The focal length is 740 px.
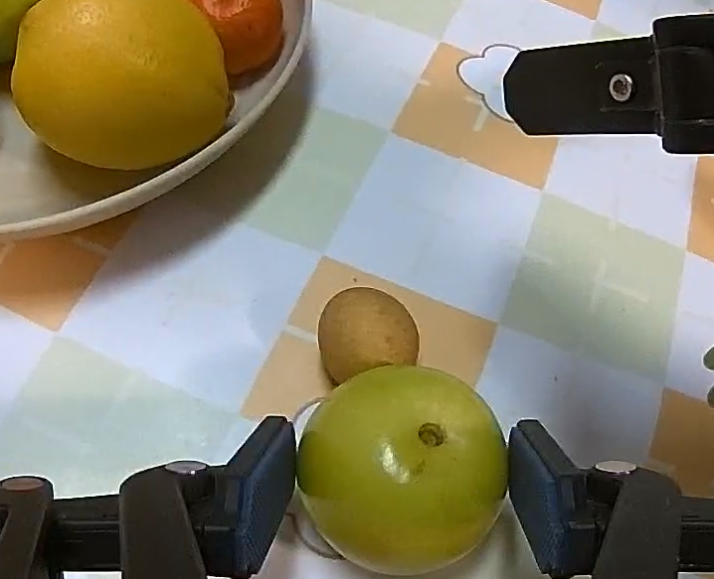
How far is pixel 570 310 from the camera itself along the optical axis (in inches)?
8.69

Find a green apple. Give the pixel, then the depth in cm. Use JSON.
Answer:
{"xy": [404, 469], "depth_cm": 14.0}

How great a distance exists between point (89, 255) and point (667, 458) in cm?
17.7

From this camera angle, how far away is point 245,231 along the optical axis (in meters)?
0.218

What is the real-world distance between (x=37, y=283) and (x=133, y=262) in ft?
0.095

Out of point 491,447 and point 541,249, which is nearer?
point 491,447

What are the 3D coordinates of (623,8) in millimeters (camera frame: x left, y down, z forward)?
(-121, -129, 309)

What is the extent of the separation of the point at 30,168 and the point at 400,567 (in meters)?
0.159

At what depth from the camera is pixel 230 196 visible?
8.80 inches

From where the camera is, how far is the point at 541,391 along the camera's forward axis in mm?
205

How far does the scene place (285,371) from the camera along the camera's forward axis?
0.198m

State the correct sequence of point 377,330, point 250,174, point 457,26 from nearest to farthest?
point 377,330
point 250,174
point 457,26

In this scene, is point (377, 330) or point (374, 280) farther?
point (374, 280)

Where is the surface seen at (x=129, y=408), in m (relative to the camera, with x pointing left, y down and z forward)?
(0.059, 0.031, 0.185)

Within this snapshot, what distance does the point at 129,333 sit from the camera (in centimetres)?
19.6

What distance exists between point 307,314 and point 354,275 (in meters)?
0.019

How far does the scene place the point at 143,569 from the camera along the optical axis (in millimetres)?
78

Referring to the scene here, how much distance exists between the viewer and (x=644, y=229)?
0.793ft
